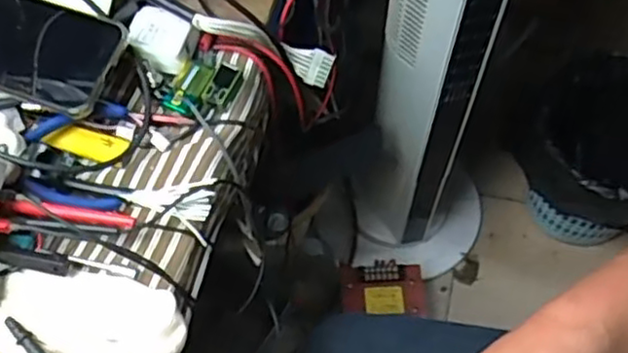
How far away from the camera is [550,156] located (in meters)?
1.00

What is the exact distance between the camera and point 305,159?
0.82 metres

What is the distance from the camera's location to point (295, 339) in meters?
1.05

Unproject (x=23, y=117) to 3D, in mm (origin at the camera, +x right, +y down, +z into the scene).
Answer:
(-221, -44, 524)

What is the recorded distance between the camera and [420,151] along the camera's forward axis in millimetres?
939

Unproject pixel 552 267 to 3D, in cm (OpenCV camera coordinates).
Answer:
(40.6, 15.8, 119.8)

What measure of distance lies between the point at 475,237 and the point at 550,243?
12.9 centimetres

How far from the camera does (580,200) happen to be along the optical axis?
102.9cm

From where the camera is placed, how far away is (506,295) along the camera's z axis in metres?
1.17

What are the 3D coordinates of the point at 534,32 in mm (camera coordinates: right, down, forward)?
(446, -290, 1457)

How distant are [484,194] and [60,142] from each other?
0.90m

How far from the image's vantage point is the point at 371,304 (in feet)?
3.37

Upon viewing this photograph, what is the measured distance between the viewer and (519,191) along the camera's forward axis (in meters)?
1.24

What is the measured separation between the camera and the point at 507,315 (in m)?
1.16
